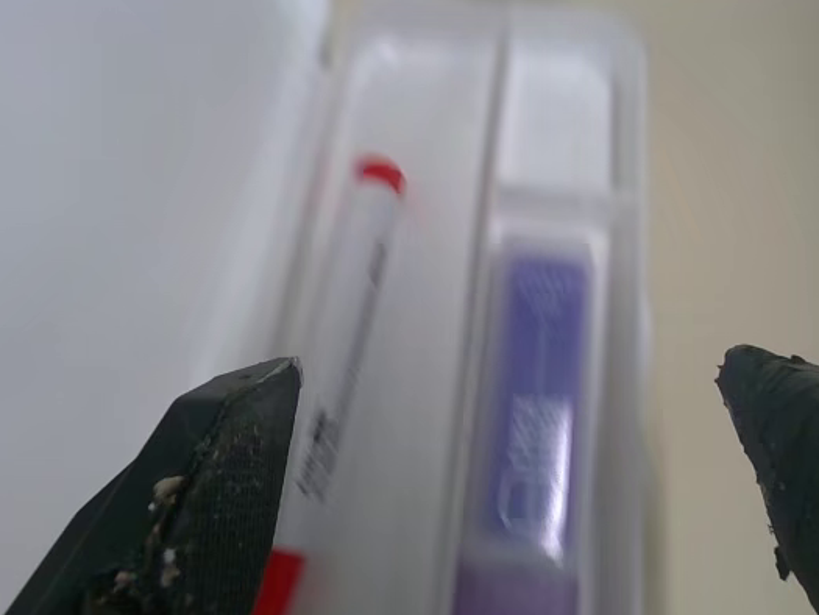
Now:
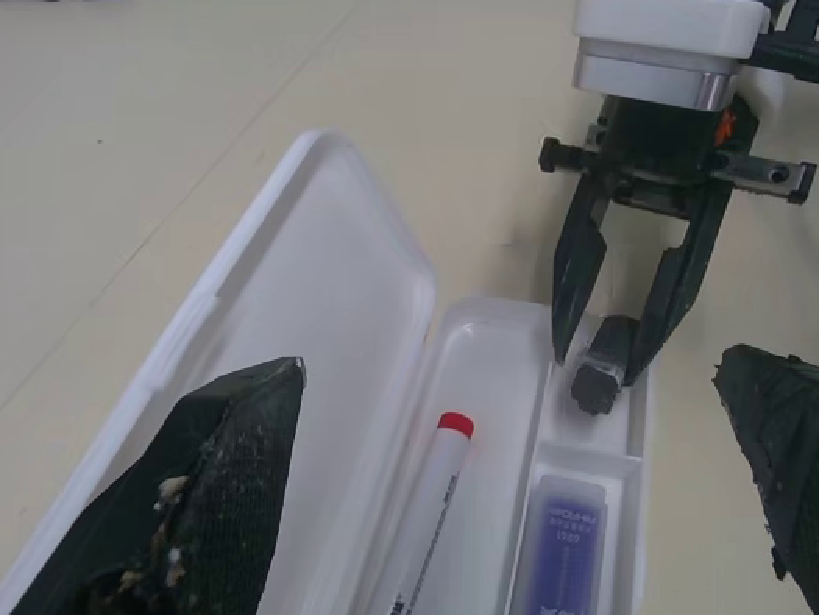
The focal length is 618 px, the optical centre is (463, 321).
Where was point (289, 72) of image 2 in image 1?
out of view
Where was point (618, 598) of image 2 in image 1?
[615, 379]
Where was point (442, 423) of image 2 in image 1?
[359, 173]
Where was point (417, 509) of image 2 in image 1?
[335, 294]
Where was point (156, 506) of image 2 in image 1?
on the gripper
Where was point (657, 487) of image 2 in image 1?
[657, 236]
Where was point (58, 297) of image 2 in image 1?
out of view
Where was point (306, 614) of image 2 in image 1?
hidden
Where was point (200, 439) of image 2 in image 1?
on the gripper
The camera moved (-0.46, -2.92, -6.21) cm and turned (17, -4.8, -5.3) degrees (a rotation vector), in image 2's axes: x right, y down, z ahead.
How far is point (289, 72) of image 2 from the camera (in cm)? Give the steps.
Same point in image 1: out of view, so can't triangulate
Depth ≈ 40.7 cm
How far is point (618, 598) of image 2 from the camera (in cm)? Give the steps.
Same point in image 1: (615, 379)
Lens distortion: small
With the camera's turn undone = (615, 379) rotated by (-17, 4.8, 5.3) degrees = (671, 598)
Shift in x = 671 − 618 = 53 px
Pixels from centre = 671 − 463 = 208 px
Depth = (focal length × move right − pixels from centre × move ahead) ÷ shift = (618 × (-0.46) − 208 × (-6.21)) ÷ 53 = (-284.28 − (-1291.68)) ÷ 53 = 1007.4 ÷ 53 = 19.0 cm
